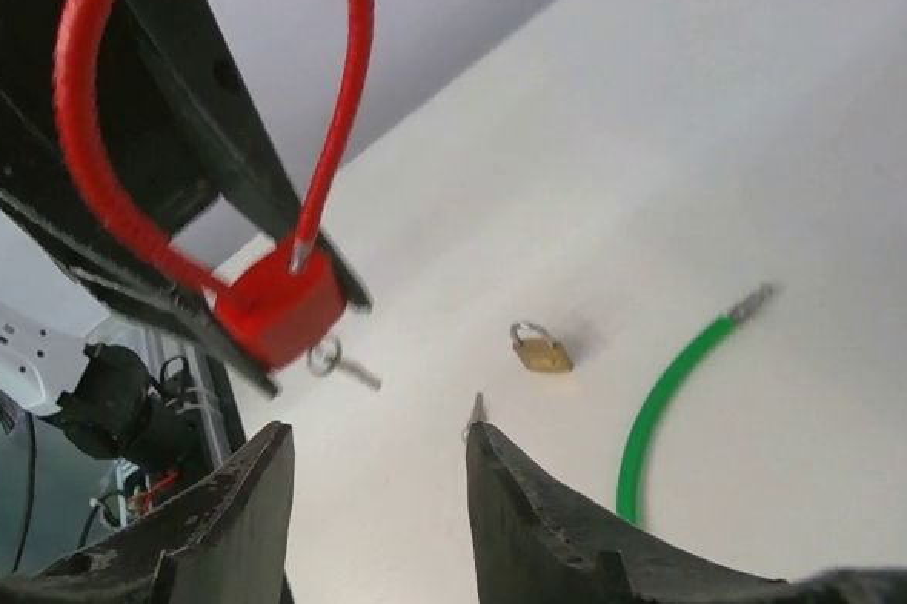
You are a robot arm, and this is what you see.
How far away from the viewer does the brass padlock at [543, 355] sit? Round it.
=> About 49 cm
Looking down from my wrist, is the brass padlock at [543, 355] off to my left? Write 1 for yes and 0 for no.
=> 0
